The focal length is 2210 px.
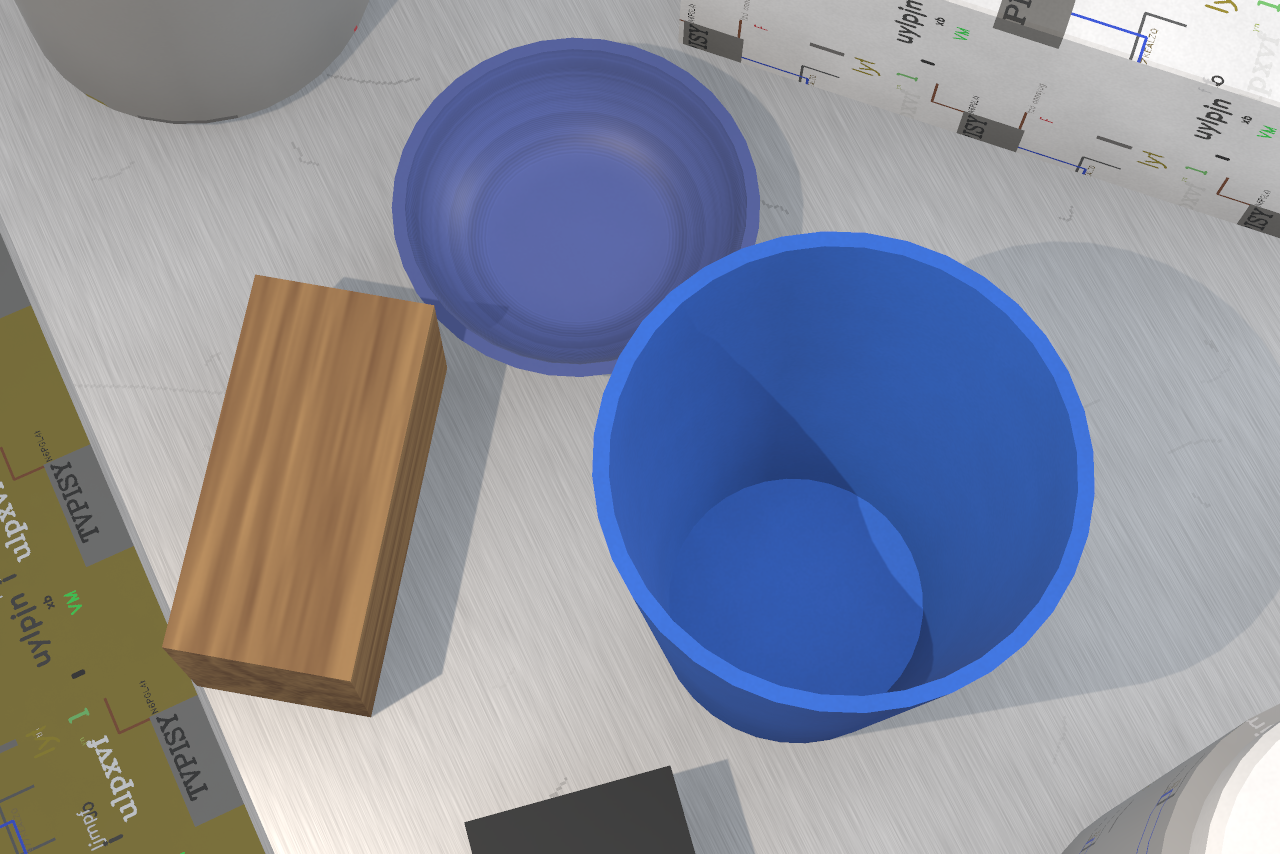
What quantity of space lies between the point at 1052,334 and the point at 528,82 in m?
0.137

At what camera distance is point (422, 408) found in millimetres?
489

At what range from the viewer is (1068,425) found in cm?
40.1

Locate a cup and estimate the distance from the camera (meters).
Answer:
[840, 481], 0.503 meters

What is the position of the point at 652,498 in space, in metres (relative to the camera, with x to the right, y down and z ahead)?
(0.003, 0.015, 0.455)

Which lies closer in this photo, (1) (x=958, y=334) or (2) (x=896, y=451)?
(1) (x=958, y=334)

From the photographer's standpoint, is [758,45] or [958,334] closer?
[958,334]

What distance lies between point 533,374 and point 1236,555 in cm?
16.7

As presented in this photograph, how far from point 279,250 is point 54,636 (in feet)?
2.866

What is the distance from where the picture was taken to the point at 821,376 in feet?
1.504

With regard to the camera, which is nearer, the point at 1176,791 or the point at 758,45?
the point at 1176,791

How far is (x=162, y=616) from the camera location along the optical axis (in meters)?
1.345

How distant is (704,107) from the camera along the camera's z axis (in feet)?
1.687

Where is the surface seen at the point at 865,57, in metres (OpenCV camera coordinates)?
(0.053, -0.087, 0.518)

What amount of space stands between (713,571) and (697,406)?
0.202 ft

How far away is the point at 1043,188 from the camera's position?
0.534 m

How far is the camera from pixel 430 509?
507 millimetres

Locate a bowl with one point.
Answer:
(568, 199)

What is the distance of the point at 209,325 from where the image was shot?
52.0cm
